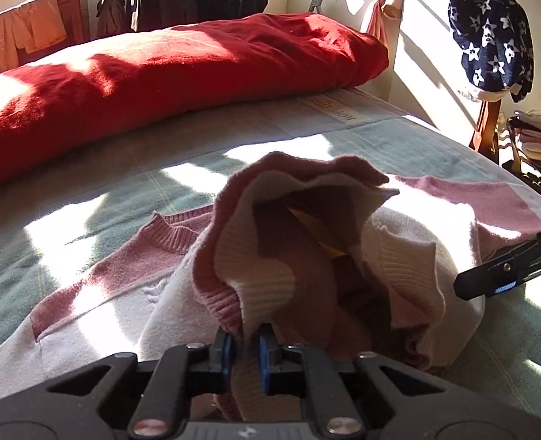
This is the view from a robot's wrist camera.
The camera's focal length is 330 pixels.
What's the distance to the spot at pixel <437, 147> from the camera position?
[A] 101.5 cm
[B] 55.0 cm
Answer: [B]
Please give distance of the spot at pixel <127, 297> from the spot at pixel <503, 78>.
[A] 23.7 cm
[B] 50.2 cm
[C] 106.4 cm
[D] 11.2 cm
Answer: [C]
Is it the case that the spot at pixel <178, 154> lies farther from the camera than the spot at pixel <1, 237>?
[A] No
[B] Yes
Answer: [B]
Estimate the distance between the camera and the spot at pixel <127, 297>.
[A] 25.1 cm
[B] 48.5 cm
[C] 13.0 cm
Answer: [A]
